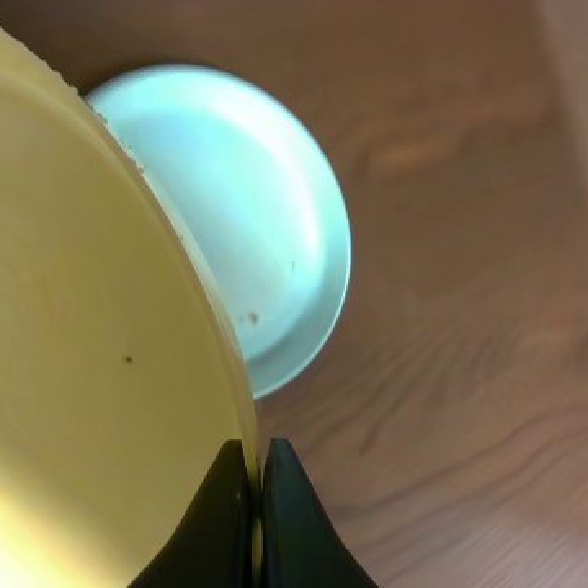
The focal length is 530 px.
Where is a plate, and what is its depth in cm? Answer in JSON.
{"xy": [227, 154], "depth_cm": 31.9}
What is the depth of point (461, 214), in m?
0.419
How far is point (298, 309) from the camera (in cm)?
33.2
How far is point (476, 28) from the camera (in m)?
0.453
